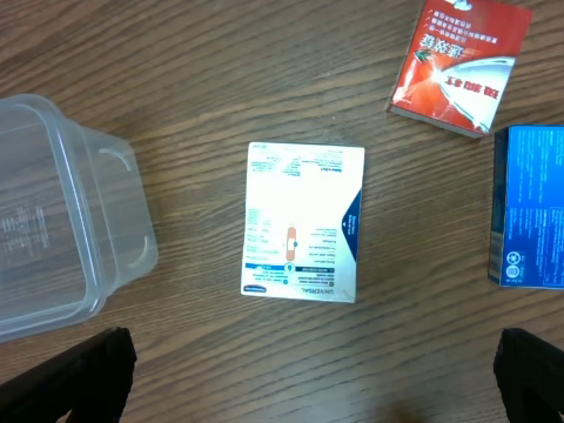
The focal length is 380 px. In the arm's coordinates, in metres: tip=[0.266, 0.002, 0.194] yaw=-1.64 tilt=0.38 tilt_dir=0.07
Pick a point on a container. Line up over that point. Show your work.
Container: at (47, 241)
Where the gripper would land: (323, 247)
Error right in the image: about -0.234 m
Error up in the image: about -0.005 m
Image right, in the arm's axes = (cos(yaw), sin(yaw)) = (cos(-1.64), sin(-1.64)) = (-0.069, -0.998)
Image up, in the arm's axes = (-sin(yaw), cos(yaw)) = (0.998, -0.069)
Move = error right * image right + error up * image up = -0.234 * (-0.069, -0.998) + (-0.005) * (0.998, -0.069) = (0.011, 0.234) m
Goal = tip + move = (0.266, 0.002) + (0.011, 0.234) = (0.277, 0.236) m
Distance to move = sqrt(0.011^2 + 0.234^2) = 0.234 m
Lined up already (within 0.02 m)? 0.234 >= 0.02, so no
